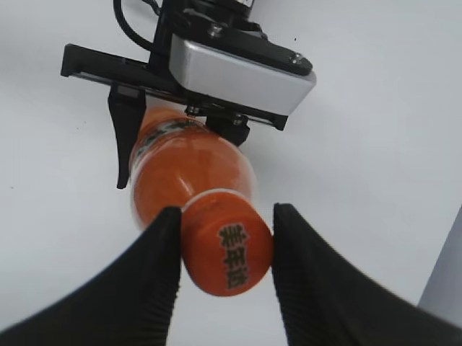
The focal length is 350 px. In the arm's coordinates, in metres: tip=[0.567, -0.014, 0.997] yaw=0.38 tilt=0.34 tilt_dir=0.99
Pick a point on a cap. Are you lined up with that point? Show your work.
Cap: pixel (227, 255)
Spot straight below the gripper: (229, 234)
Error right in the picture ≈ -0.004 m
Error up in the picture ≈ -0.002 m
Picture right, in the arm's axes = (cos(yaw), sin(yaw)) = (cos(0.38), sin(0.38)) = (0.929, 0.371)
Picture up, in the arm's axes = (-sin(yaw), cos(yaw)) = (-0.371, 0.929)
Move = error right × picture right + error up × picture up = -0.004 × (0.929, 0.371) + (-0.002) × (-0.371, 0.929) = (-0.003, -0.003) m
New position = tip + move = (0.567, -0.014) + (-0.003, -0.003) = (0.564, -0.017) m
Length of the move = √((-0.003)² + (-0.003)²) = 0.004 m
Lined up (within 0.02 m)? 0.004 < 0.02, so yes
